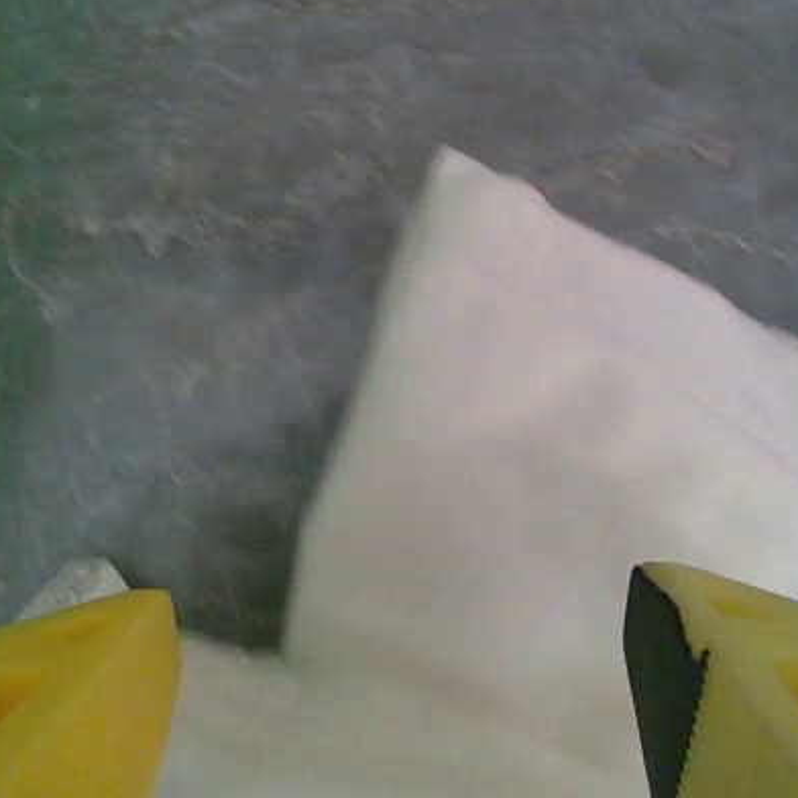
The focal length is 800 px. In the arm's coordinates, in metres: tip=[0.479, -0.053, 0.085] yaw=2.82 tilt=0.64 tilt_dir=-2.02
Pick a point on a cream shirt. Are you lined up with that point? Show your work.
Cream shirt: at (603, 432)
Where the gripper would land if it went straight down: (378, 562)
Offset right in the image ~ 0.037 m
Offset up in the image ~ 0.022 m
Image right, in the arm's axes = (cos(yaw), sin(yaw)) = (cos(2.82), sin(2.82)) = (-0.949, 0.316)
Image up, in the arm's axes = (-sin(yaw), cos(yaw)) = (-0.316, -0.949)
Move = offset right * image right + offset up * image up = 0.037 * (-0.949, 0.316) + 0.022 * (-0.316, -0.949) = (-0.042, -0.009) m
Target = tip + move = (0.479, -0.053) + (-0.042, -0.009) = (0.437, -0.062) m
Distance to move = sqrt((-0.042)**2 + (-0.009)**2) = 0.043 m
Lined up (within 0.02 m)? 0.043 >= 0.02, so no
